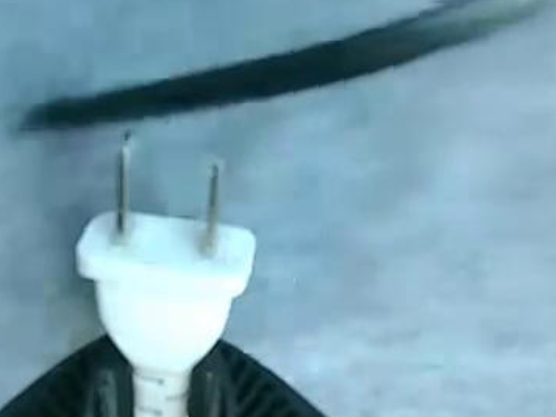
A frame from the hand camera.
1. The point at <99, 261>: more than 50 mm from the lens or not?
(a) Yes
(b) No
a
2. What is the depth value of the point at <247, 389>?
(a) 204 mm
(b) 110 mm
b
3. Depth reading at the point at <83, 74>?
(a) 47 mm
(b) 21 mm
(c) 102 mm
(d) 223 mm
c
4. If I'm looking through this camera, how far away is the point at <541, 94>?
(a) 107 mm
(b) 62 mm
a
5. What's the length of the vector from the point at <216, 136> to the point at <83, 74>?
22 mm
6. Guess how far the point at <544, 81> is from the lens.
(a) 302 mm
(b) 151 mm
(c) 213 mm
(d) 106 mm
d
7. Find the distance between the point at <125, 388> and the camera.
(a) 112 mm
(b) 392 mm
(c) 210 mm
a
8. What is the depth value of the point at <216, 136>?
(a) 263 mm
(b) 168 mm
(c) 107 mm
c
